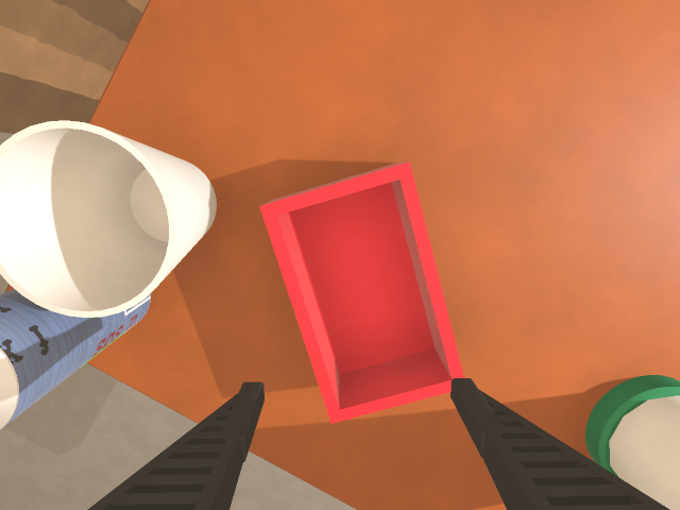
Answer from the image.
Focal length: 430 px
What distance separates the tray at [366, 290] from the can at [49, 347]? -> 18.3 cm
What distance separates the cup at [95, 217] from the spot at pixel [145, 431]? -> 127.4 cm
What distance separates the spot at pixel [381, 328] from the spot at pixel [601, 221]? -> 16.8 cm
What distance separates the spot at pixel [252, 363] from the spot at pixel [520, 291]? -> 19.9 cm
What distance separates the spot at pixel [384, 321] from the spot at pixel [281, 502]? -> 130.2 cm
